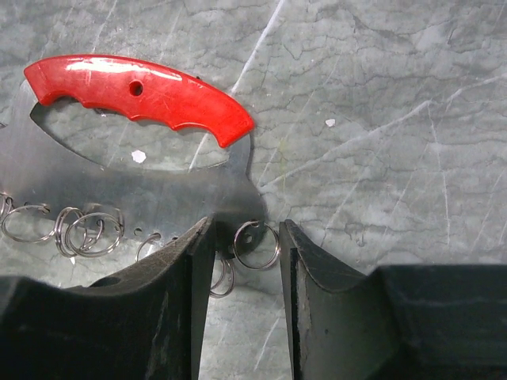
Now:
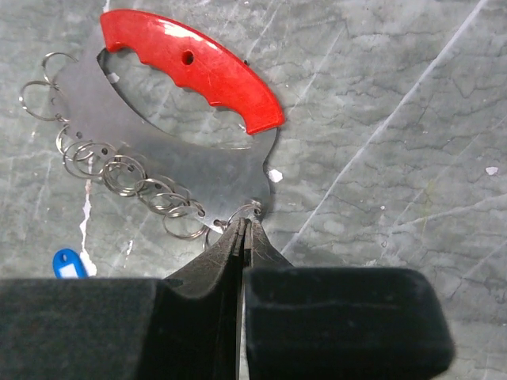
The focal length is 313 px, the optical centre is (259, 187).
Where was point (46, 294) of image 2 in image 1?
on the gripper
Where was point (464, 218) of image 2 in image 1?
[316, 170]
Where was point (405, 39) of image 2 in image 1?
[237, 12]
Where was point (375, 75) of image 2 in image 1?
[216, 47]
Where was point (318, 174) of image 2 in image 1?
[179, 148]
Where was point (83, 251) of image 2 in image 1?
out of view
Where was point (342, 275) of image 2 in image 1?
on the gripper
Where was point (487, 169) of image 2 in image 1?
[326, 121]
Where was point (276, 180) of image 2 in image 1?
[140, 161]
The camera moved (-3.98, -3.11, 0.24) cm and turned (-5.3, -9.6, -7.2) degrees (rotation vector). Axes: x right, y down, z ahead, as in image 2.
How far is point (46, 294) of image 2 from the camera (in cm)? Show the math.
Match in image 1: it moves with the camera, so can't triangulate
Depth ≈ 3.3 cm
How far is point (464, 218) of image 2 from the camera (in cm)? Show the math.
Match in image 1: (316, 170)
Lens distortion: small
Corrected for the turn = (316, 170) rotated by (5.3, 9.6, 7.2) degrees = (377, 150)
Disparity in x = 377 − 464 = -87 px
Pixels from centre = 377 − 259 = 118 px
Depth = (focal length × move right − pixels from centre × move ahead) / disparity = (313 × (-3.98) − 118 × 0.24) / (-87) = (-1245.74 − 28.32) / (-87) = -1274.06 / (-87) = 14.6 cm
